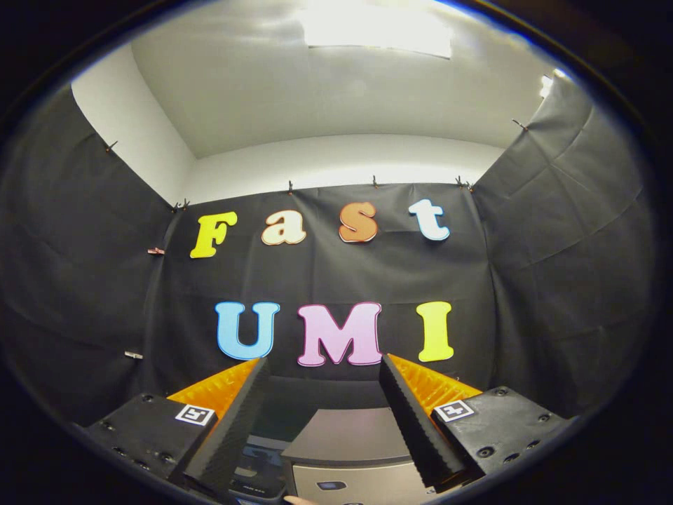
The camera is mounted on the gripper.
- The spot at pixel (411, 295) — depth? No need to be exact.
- 3 feet
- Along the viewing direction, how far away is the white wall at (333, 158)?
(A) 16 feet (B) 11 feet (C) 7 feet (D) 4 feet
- C
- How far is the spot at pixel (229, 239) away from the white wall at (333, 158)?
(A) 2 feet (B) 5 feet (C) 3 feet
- B
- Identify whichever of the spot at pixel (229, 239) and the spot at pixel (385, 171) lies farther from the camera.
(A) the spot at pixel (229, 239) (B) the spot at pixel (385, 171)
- B
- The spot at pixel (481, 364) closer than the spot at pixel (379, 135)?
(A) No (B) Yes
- B
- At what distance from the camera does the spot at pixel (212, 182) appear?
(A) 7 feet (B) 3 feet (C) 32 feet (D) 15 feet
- A
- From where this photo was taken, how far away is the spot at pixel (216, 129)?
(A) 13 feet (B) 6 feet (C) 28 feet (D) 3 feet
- B
